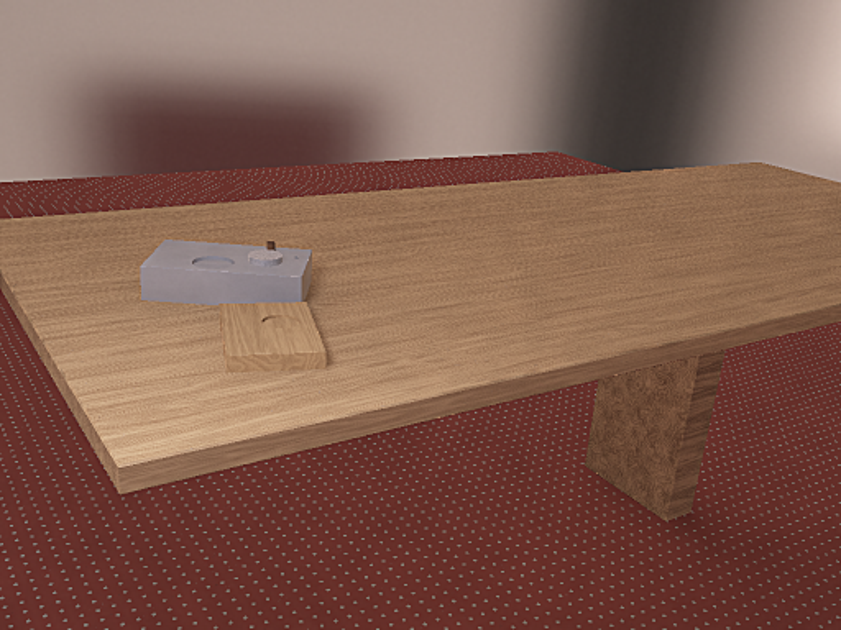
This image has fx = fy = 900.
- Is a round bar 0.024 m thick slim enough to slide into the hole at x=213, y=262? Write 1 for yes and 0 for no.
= 1
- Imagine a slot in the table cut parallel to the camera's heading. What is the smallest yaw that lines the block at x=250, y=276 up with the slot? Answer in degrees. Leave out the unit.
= 88
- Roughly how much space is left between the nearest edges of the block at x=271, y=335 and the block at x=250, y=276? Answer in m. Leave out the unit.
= 0.021
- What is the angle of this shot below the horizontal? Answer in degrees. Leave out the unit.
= 21
